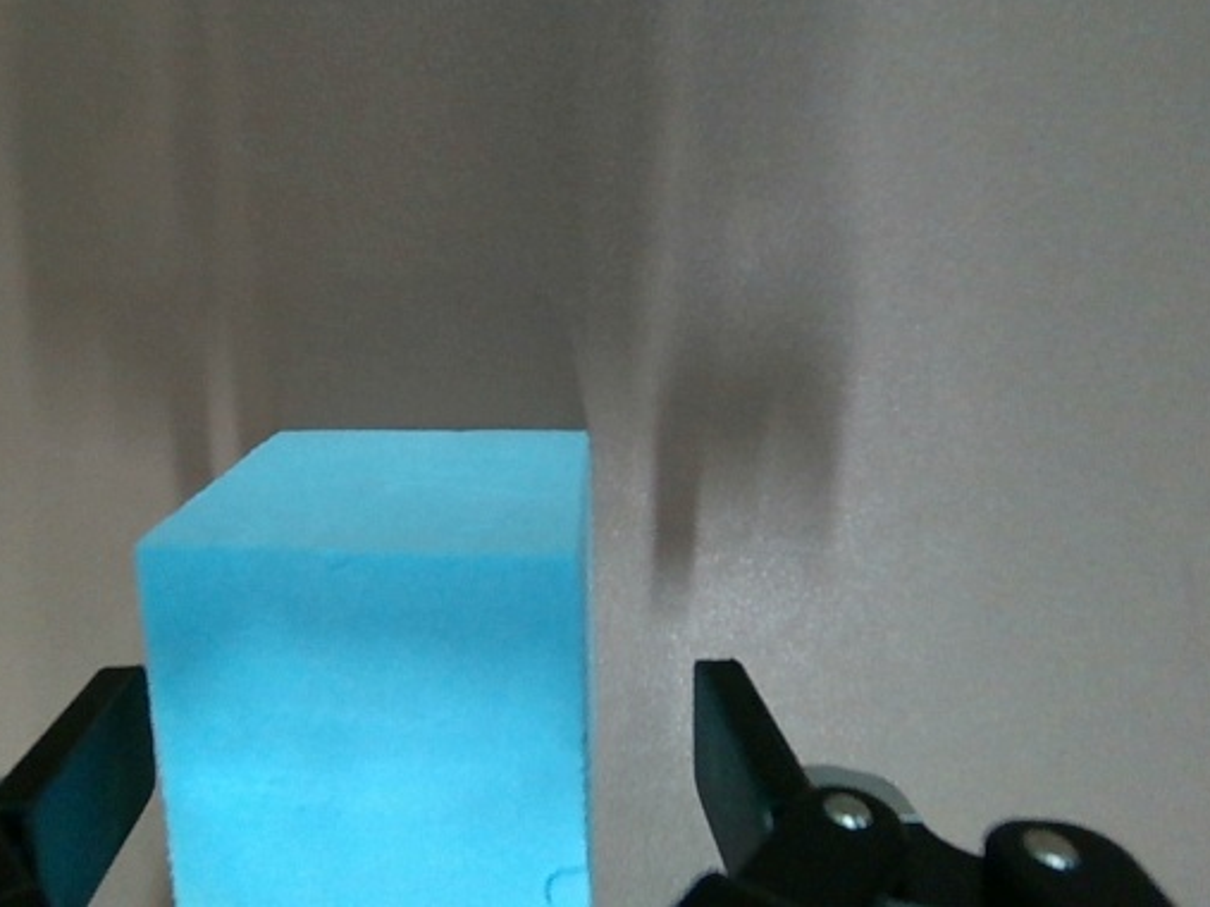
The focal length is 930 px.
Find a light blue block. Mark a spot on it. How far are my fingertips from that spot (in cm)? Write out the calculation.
Where the fingertips would meet: pixel (424, 674), depth ≈ 16.4 cm
Light blue block: pixel (366, 602), depth ≈ 12.1 cm
Ahead = object depth − fingertip depth = 12.1 − 16.4 = -4.3 cm
Right of the fingertips ≈ -0.5 cm
Down from the fingertips ≈ -2.5 cm
Total distance = √(ahead² + right² + down²) = √((-4.3)² + (-0.5)² + (-2.5)²) = 5.0 cm
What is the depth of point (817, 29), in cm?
15.6
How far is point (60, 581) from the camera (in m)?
0.194
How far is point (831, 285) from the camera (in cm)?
16.3
